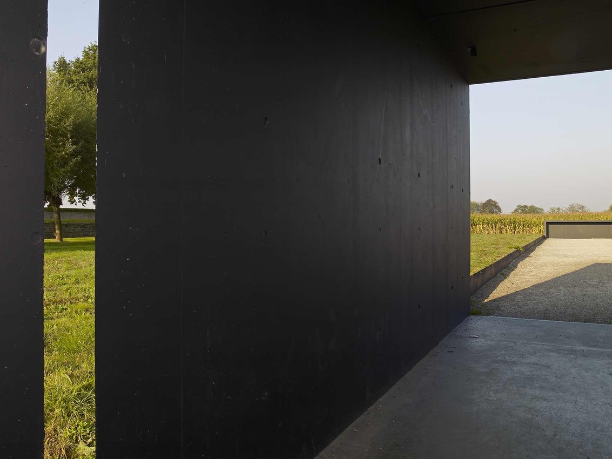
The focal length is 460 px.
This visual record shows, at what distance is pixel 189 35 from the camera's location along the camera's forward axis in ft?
4.19

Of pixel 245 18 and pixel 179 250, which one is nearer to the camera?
pixel 179 250

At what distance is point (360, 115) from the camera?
2428 millimetres

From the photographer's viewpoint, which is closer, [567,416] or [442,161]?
[567,416]

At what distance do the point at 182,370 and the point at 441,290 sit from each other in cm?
331

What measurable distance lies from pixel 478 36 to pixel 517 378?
292 cm

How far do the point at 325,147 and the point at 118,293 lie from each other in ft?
4.04

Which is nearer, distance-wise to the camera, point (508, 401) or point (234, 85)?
point (234, 85)

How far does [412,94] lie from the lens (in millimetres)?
3354

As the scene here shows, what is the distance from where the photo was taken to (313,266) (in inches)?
77.5

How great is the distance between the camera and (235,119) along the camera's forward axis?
1466 mm

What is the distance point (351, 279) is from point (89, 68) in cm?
557

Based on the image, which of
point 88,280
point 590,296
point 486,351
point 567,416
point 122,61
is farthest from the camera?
point 590,296

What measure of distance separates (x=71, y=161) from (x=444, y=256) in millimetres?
4847

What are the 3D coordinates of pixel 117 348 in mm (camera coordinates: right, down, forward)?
(-441, 277, 1073)

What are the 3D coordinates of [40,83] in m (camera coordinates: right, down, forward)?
(-0.50, -0.28, 0.86)

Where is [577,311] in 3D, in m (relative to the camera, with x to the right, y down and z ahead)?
(3.21, 0.96, 5.54)

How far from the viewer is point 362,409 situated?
2.49m

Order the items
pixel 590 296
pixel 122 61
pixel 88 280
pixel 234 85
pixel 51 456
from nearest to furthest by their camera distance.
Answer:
pixel 122 61
pixel 234 85
pixel 51 456
pixel 88 280
pixel 590 296

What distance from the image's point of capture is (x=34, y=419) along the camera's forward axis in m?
0.85

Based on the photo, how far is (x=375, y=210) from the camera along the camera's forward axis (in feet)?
8.66

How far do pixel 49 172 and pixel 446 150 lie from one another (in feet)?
15.6

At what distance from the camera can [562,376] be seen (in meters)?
3.14
